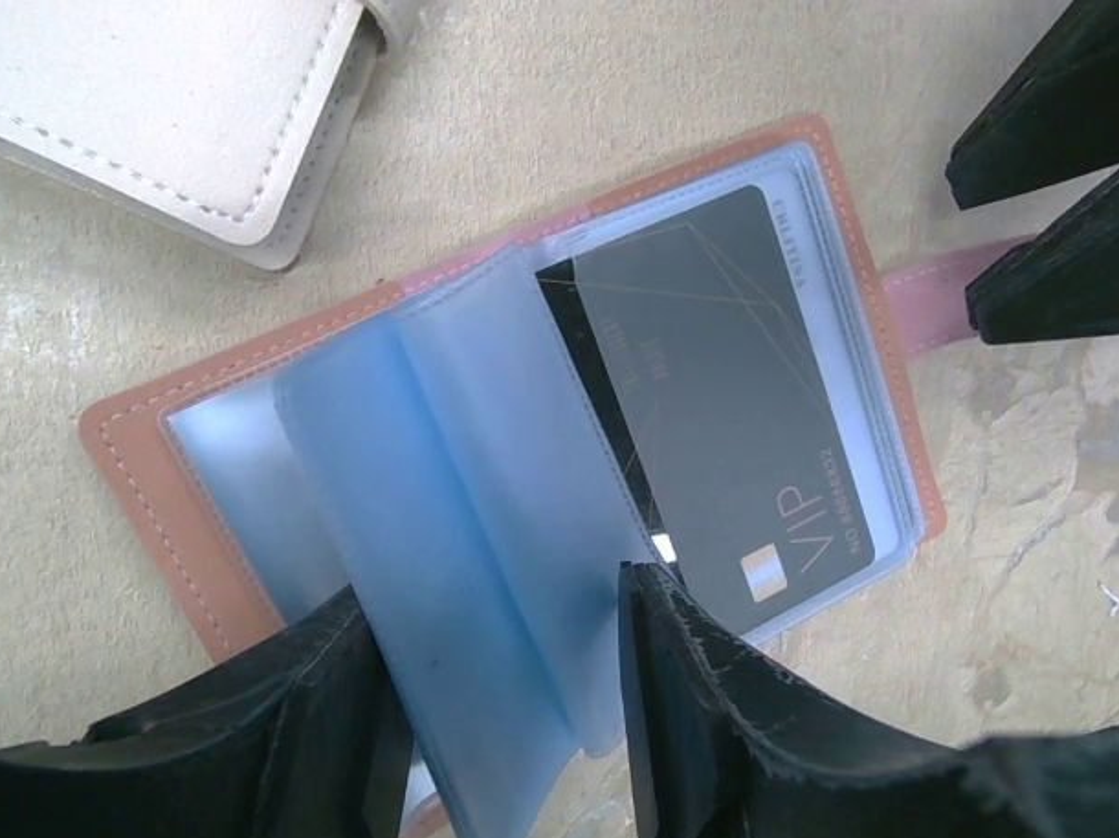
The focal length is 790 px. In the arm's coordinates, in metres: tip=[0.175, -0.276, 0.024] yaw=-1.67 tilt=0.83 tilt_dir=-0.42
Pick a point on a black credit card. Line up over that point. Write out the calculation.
Black credit card: pixel (674, 303)
Going straight down, the gripper lands at: (523, 574)
Error right in the picture ≈ 0.030 m
Error up in the picture ≈ 0.052 m
Picture right, in the arm's axes = (cos(yaw), sin(yaw)) = (cos(-1.67), sin(-1.67)) = (-0.099, -0.995)
Picture up, in the arm's axes = (-sin(yaw), cos(yaw)) = (0.995, -0.099)
Move = error right × picture right + error up × picture up = 0.030 × (-0.099, -0.995) + 0.052 × (0.995, -0.099) = (0.049, -0.035) m
Target = tip + move = (0.175, -0.276) + (0.049, -0.035) = (0.224, -0.311) m
Length of the move = √(0.049² + (-0.035)²) = 0.060 m
Lined up before the move (within 0.02 m)? 0.060 ≥ 0.02, so no
